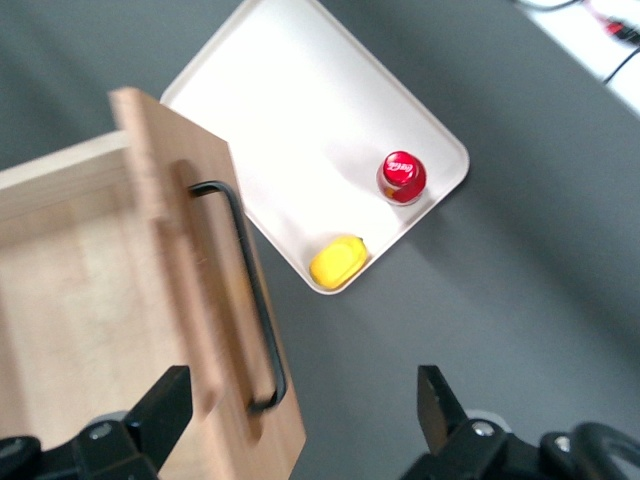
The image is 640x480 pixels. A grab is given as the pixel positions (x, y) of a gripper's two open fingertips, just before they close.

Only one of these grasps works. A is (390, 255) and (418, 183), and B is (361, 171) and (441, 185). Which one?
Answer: B

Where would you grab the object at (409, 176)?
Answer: [[371, 176], [432, 182]]

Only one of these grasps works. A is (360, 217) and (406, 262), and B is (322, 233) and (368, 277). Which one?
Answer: B

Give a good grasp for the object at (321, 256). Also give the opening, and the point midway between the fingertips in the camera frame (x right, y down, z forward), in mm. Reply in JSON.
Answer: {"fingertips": [[323, 240], [357, 280]], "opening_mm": 70, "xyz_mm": [21, 27, 519]}

